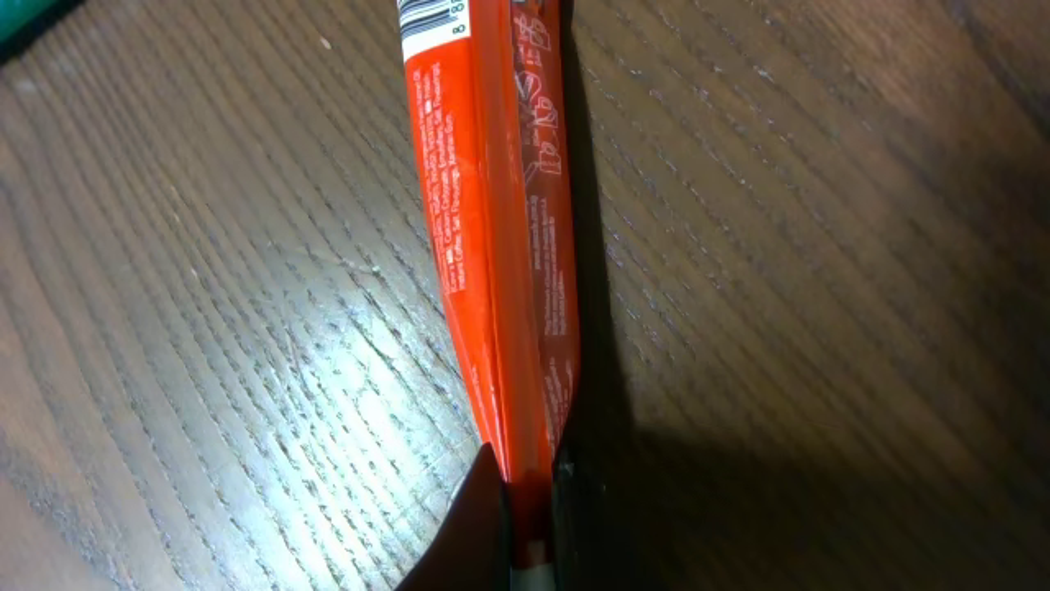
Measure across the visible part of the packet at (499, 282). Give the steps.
True size: about 2.2 cm
Edge pixels: (441, 286), (574, 278)
Size in pixels = sqrt((574 - 441)^2 + (286 - 278)^2) = 133 px
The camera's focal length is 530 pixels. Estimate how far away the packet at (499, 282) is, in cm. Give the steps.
Depth = focal length * true size / size in pixels = 530 * 2.2 / 133 = 8.8 cm
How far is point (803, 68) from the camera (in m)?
0.093
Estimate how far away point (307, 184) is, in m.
0.113
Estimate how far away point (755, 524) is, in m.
0.092
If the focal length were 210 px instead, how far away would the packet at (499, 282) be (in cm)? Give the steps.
Depth = focal length * true size / size in pixels = 210 * 2.2 / 133 = 3.5 cm
